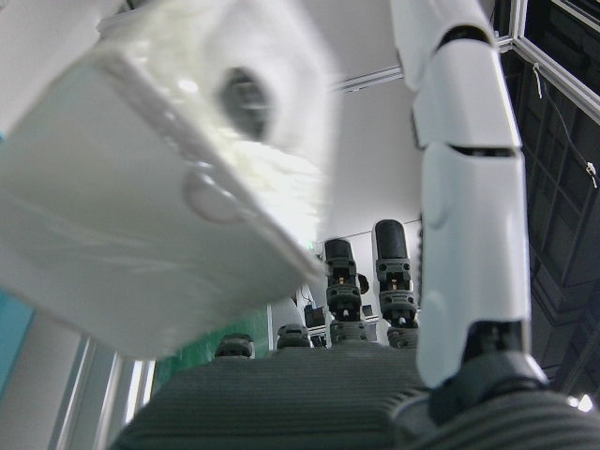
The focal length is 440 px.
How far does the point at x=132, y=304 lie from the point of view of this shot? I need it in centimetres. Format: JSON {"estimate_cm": 14.0}
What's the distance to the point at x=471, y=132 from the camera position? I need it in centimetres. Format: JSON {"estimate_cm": 7.4}
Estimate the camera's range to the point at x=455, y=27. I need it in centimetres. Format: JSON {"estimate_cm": 8.2}
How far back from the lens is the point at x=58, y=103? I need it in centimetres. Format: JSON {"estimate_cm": 10.5}
